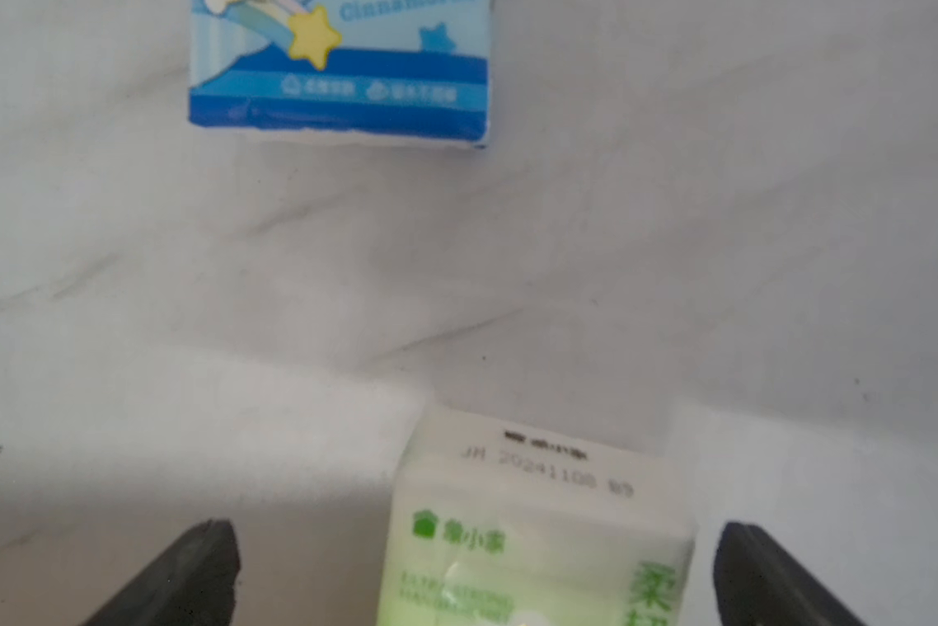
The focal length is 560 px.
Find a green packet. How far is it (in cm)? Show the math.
Position in the image: (543, 529)
Edges: (385, 568), (679, 608)
Span in pixels = √((679 − 385)² + (608 − 568)²) = 297 px
Actual span ≈ 5.1 cm
Distance = focal length × actual span ÷ span in pixels = 560 × 5.1 ÷ 297 = 9.6 cm
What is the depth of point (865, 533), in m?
0.119
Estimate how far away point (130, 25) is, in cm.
12.0
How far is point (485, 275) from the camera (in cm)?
12.0
